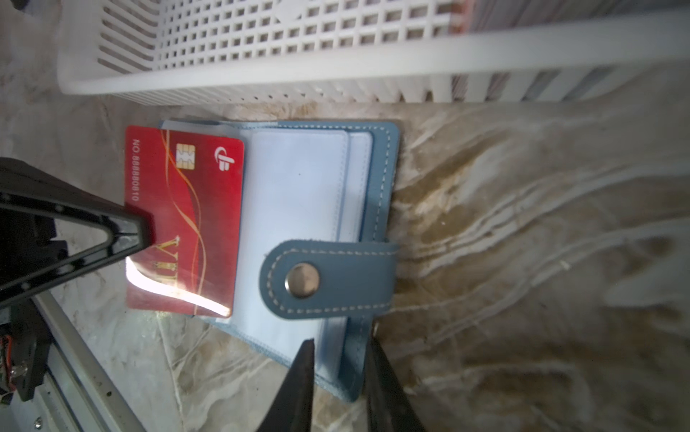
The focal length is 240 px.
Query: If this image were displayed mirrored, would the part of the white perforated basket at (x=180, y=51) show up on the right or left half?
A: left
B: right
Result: B
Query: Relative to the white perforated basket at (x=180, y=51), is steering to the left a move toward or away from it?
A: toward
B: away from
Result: A
